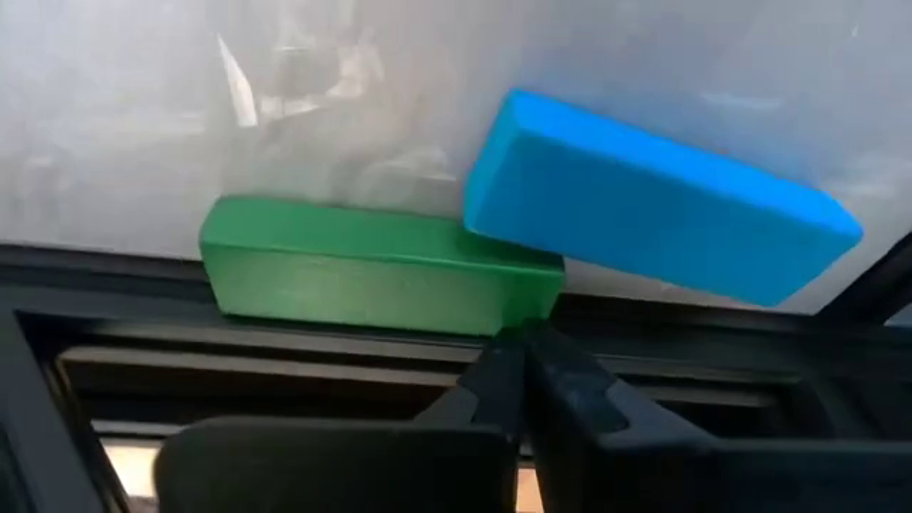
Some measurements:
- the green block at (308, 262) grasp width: 0.9 in.
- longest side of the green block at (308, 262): 2.7 in.
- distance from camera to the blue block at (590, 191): 2.9 in.
